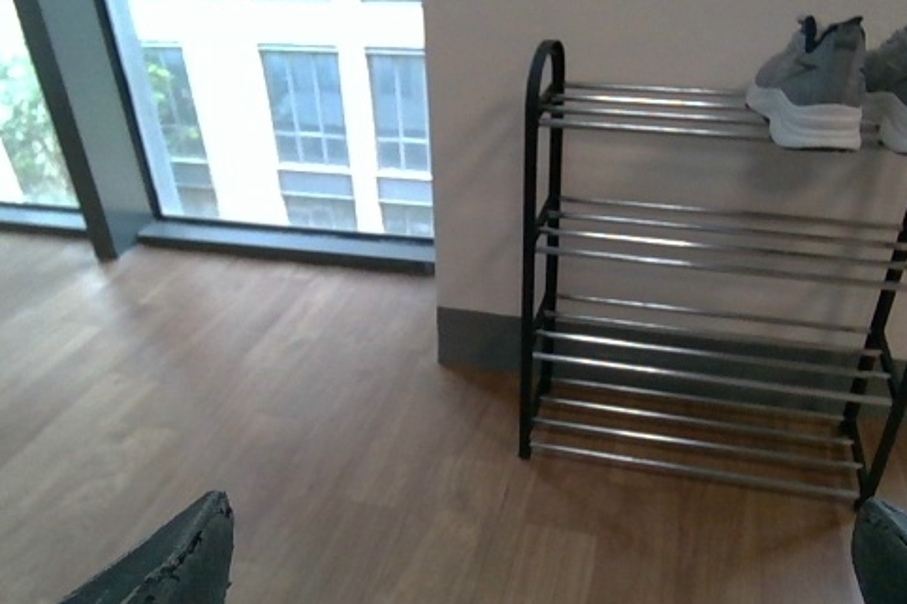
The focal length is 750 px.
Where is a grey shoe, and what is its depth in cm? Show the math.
Pixel: (806, 87)
Edge pixels: (755, 80), (861, 84)
Size in the image = sqrt((861 - 755)**2 + (84 - 80)**2) = 106 px
Real size ~ 10.5 cm
Depth = focal length * real size / size in the image = 750 * 10.5 / 106 = 74.3 cm
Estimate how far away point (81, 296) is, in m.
1.534
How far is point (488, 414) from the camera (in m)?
1.150
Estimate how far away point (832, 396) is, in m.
1.091
